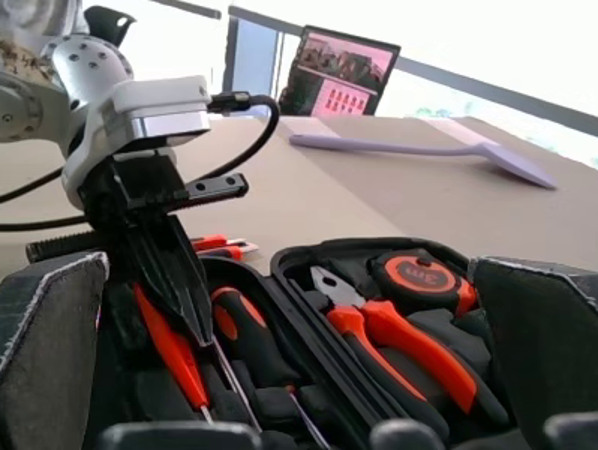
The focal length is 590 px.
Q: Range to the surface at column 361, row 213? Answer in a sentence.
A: The camera sees the surface at column 361, row 213 at a depth of 55.1 centimetres.
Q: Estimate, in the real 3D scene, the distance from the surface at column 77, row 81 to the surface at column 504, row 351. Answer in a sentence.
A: The direct distance between the surface at column 77, row 81 and the surface at column 504, row 351 works out to 29.0 centimetres.
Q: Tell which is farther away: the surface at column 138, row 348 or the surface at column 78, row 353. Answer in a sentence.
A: In terms of distance to the camera, between the surface at column 138, row 348 and the surface at column 78, row 353 the larger belongs to the surface at column 138, row 348.
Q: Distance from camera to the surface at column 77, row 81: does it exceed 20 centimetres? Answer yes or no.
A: yes
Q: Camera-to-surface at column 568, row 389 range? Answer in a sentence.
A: From the lens, the surface at column 568, row 389 is about 7.6 centimetres away.
